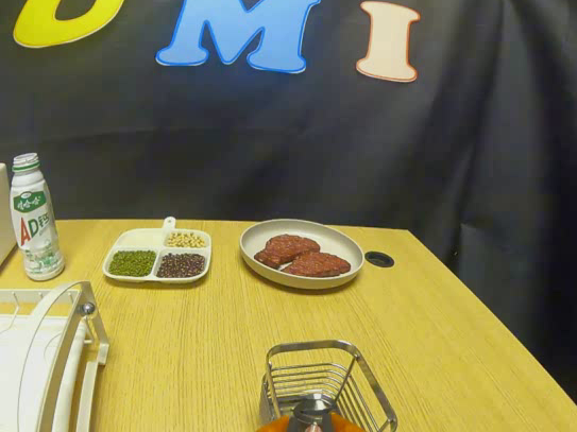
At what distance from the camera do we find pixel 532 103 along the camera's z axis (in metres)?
0.738

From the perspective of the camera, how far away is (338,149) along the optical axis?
0.865 m

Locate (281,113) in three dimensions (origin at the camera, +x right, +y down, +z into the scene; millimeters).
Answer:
(-21, -286, 804)

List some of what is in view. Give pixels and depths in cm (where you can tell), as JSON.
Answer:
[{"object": "wire basket", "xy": [327, 385]}, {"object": "wooden table", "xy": [200, 366], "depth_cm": 30.7}]

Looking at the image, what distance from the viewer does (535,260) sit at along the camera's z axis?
0.737 meters

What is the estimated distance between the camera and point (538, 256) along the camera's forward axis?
729 mm

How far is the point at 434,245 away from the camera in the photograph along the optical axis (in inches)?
38.70

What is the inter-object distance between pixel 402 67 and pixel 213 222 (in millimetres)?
665

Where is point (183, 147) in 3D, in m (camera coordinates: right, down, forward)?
(-0.239, -0.189, 0.765)

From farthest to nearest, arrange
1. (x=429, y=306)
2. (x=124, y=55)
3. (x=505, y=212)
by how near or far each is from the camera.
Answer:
(x=505, y=212) → (x=124, y=55) → (x=429, y=306)

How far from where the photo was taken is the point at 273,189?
86.1 centimetres

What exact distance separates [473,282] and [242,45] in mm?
952

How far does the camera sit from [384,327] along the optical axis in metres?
0.404

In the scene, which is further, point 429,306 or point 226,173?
point 226,173

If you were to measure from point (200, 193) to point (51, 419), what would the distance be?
2.289ft

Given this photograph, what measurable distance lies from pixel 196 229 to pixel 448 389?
0.532 m

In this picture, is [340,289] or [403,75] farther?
[403,75]

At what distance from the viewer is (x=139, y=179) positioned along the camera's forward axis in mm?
757
